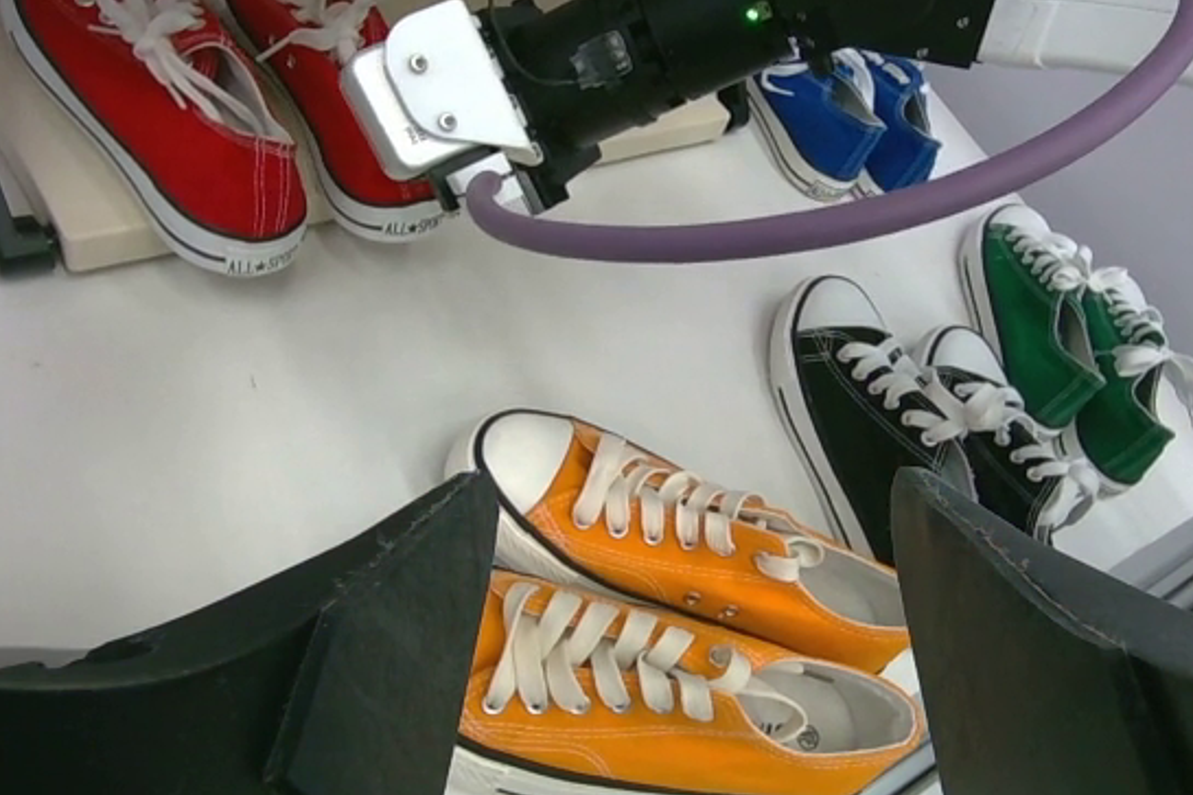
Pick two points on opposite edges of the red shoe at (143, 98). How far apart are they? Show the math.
Physical span ~ 7.8 cm
Edges: (95, 136), (226, 34)
Span in the image = sqrt((226 - 95)**2 + (136 - 34)**2) = 166 px
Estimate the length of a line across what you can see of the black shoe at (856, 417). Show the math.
Physical span ~ 8.4 cm
Edges: (800, 449), (920, 383)
Span in the image = sqrt((920 - 800)**2 + (449 - 383)**2) = 137 px
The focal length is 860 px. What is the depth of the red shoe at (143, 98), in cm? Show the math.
Depth = focal length * physical span / span in the image = 860 * 7.8 / 166 = 40.4 cm
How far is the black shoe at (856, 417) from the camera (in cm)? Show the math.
Depth = focal length * physical span / span in the image = 860 * 8.4 / 137 = 52.7 cm
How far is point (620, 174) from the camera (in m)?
0.620
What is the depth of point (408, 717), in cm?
10.5
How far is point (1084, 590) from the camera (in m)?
0.090
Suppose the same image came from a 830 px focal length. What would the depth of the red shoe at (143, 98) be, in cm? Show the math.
Depth = focal length * physical span / span in the image = 830 * 7.8 / 166 = 39.0 cm
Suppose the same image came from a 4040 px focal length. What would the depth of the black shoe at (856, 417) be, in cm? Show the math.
Depth = focal length * physical span / span in the image = 4040 * 8.4 / 137 = 247.7 cm
